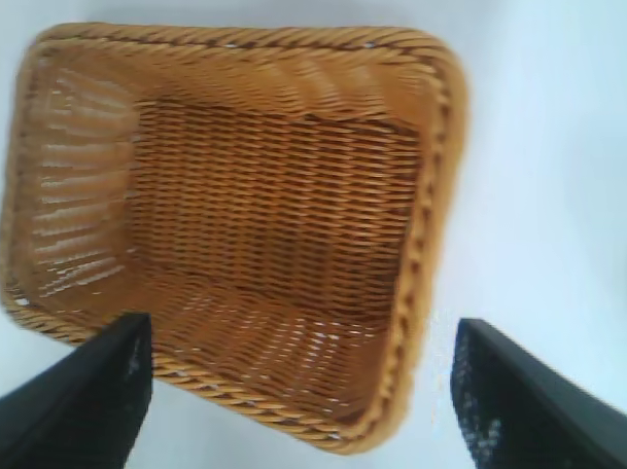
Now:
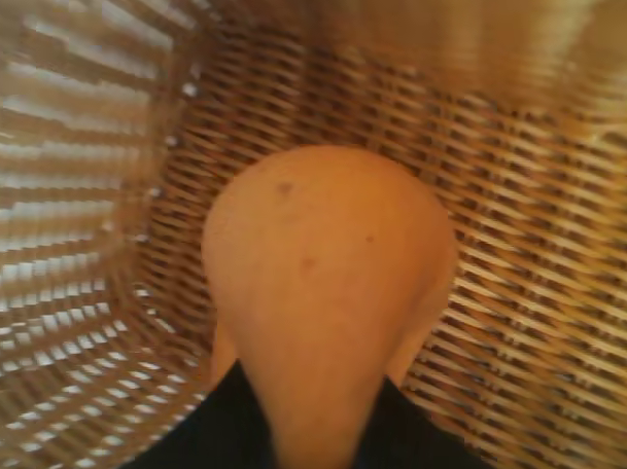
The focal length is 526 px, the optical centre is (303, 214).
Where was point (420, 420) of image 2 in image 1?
on the gripper
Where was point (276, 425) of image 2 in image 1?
on the gripper
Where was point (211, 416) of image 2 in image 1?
on the gripper
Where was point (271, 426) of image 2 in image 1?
on the gripper
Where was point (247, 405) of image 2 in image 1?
on the gripper
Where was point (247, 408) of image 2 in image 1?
on the gripper
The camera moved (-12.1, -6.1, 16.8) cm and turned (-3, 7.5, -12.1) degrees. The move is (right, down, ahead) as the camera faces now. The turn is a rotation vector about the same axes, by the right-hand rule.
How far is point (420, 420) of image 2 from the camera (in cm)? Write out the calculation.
In image 1: it moves with the camera, so can't triangulate
Estimated depth ≈ 7.9 cm
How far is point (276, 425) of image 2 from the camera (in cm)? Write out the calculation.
In image 1: it moves with the camera, so can't triangulate
Estimated depth ≈ 7.5 cm
